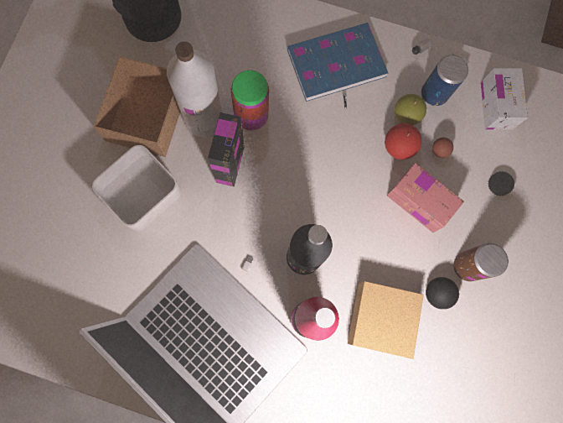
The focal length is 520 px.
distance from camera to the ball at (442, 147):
1143mm
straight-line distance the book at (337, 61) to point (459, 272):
544mm
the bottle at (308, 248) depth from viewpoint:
894mm
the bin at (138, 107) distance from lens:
1181mm
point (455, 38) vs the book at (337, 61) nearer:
the book at (337, 61)
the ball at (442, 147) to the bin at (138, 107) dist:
689mm
